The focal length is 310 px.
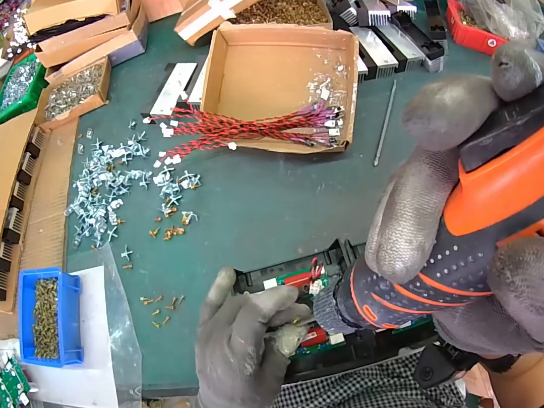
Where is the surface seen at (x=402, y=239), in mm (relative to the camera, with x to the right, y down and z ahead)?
(42, 11, 94)

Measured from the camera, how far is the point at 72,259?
42.9 centimetres

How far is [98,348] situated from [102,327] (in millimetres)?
35

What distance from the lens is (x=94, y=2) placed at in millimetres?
442

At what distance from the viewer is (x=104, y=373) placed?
0.349m

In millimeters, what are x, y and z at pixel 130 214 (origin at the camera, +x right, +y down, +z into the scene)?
(-217, 15, 443)

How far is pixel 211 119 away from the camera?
0.430 meters

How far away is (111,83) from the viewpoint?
588 millimetres

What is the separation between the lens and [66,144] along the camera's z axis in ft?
1.726

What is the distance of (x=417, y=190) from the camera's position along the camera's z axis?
0.308ft

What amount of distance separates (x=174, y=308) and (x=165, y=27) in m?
0.660

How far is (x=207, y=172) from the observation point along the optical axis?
460mm

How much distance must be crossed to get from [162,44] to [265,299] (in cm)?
64.1

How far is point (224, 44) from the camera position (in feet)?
1.536

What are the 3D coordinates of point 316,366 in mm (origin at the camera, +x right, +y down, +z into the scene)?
(54, 188, 324)

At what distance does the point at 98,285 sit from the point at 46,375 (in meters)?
0.197
